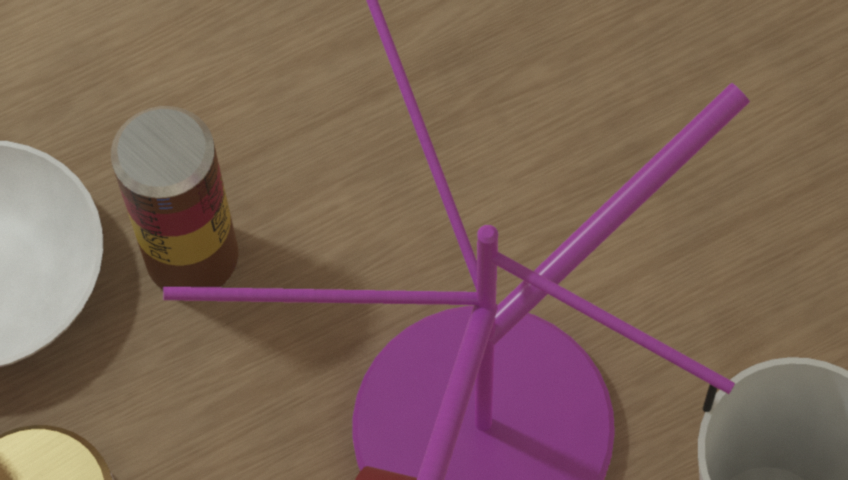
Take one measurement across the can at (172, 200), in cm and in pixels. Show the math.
Real size ≈ 5.2 cm
Edges: (127, 211), (224, 188)
Apparent size = sqrt((224 - 127)^2 + (211 - 188)^2) = 100 px
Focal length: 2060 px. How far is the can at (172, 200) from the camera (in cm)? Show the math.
Distance from the camera = focal length * real size / apparent size = 2060 * 5.2 / 100 = 107.1 cm
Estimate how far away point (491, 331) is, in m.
0.989
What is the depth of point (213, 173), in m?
1.062
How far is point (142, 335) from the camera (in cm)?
115.4
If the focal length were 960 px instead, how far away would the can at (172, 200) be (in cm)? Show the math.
Distance from the camera = focal length * real size / apparent size = 960 * 5.2 / 100 = 49.9 cm
